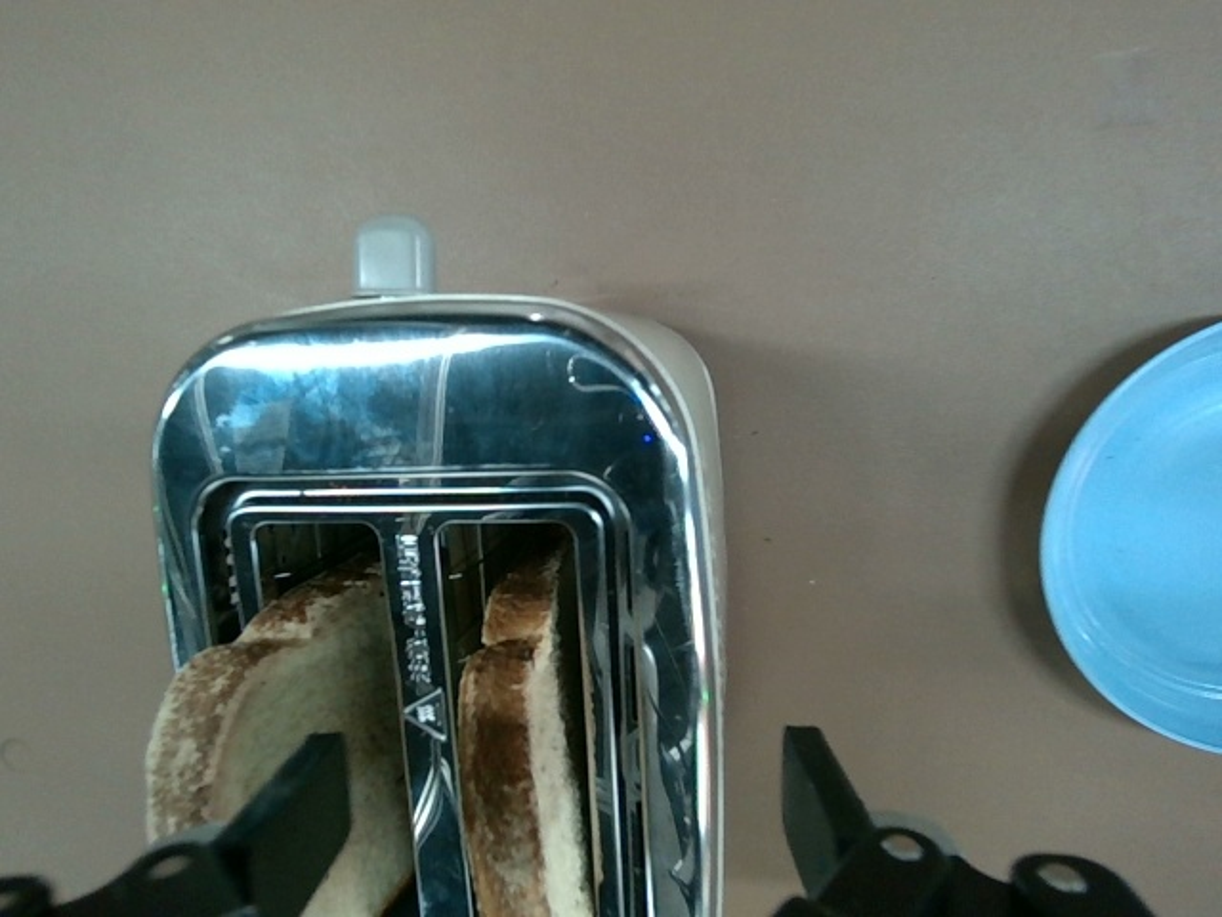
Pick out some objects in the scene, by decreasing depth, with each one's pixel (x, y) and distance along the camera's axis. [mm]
- blue plate: [1131, 549], 331 mm
- bread slice: [317, 658], 193 mm
- silver toaster: [432, 434], 183 mm
- bread slice: [522, 793], 169 mm

